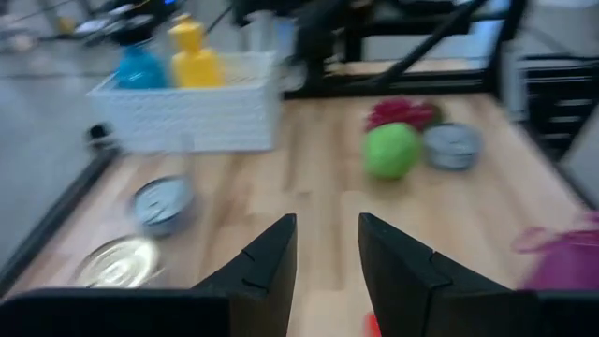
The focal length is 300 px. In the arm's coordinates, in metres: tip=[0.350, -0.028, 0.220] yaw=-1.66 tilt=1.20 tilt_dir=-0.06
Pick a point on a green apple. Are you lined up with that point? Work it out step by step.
Green apple: pixel (391, 143)
Where the gripper would land if lowered vertically: below the image
Error right in the image ≈ 0.099 m
Error up in the image ≈ 0.270 m
Image right, in the arm's axes = (cos(yaw), sin(yaw)) = (cos(-1.66), sin(-1.66)) = (-0.089, -0.996)
Image up, in the arm's axes = (-sin(yaw), cos(yaw)) = (0.996, -0.089)
Move = error right × image right + error up × image up = 0.099 × (-0.089, -0.996) + 0.270 × (0.996, -0.089) = (0.260, -0.123) m
Target = tip + move = (0.350, -0.028) + (0.260, -0.123) = (0.610, -0.151) m
Length of the move = √(0.260² + (-0.123)²) = 0.288 m
Lined up (within 0.02 m)? 0.288 ≥ 0.02, so no
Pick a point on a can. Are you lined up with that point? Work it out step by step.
Can: pixel (122, 266)
Where the gripper would land if lowered vertically: below the image
Error right in the image ≈ -0.221 m
Error up in the image ≈ 0.108 m
Image right, in the arm's axes = (cos(yaw), sin(yaw)) = (cos(-1.66), sin(-1.66)) = (-0.089, -0.996)
Image up, in the arm's axes = (-sin(yaw), cos(yaw)) = (0.996, -0.089)
Move = error right × image right + error up × image up = -0.221 × (-0.089, -0.996) + 0.108 × (0.996, -0.089) = (0.127, 0.211) m
Target = tip + move = (0.350, -0.028) + (0.127, 0.211) = (0.477, 0.183) m
Length of the move = √(0.127² + 0.211²) = 0.246 m
Lined up (within 0.02 m)? 0.246 ≥ 0.02, so no
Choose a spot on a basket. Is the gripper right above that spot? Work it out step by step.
Basket: pixel (226, 117)
Where the gripper would land if lowered vertically: below the image
Error right in the image ≈ -0.147 m
Error up in the image ≈ 0.356 m
Image right, in the arm's axes = (cos(yaw), sin(yaw)) = (cos(-1.66), sin(-1.66)) = (-0.089, -0.996)
Image up, in the arm's axes = (-sin(yaw), cos(yaw)) = (0.996, -0.089)
Move = error right × image right + error up × image up = -0.147 × (-0.089, -0.996) + 0.356 × (0.996, -0.089) = (0.368, 0.115) m
Target = tip + move = (0.350, -0.028) + (0.368, 0.115) = (0.718, 0.087) m
Length of the move = √(0.368² + 0.115²) = 0.386 m
Lined up (within 0.02 m)? 0.386 ≥ 0.02, so no
